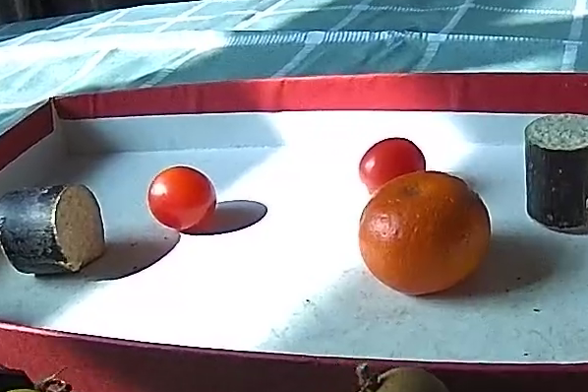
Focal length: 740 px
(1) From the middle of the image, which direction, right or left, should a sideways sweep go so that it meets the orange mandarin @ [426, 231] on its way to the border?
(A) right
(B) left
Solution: (A) right
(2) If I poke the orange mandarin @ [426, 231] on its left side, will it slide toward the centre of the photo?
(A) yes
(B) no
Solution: (B) no
